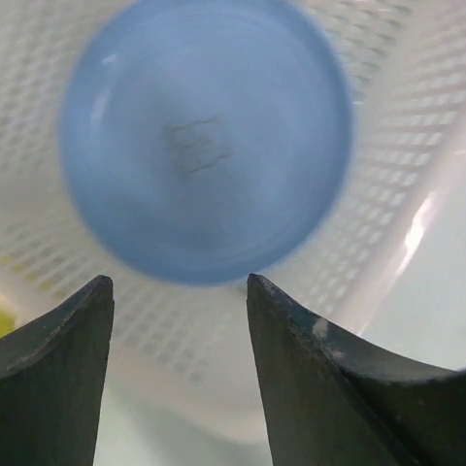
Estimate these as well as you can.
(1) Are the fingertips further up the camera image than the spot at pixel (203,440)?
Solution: Yes.
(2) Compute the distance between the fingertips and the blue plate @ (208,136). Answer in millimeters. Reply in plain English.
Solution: I'd put it at 175 millimeters.
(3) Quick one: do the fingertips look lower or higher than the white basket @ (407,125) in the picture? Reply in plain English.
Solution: The fingertips are lower in the picture.
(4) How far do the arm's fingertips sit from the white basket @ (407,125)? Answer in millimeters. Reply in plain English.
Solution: 166 millimeters from the fingertips.
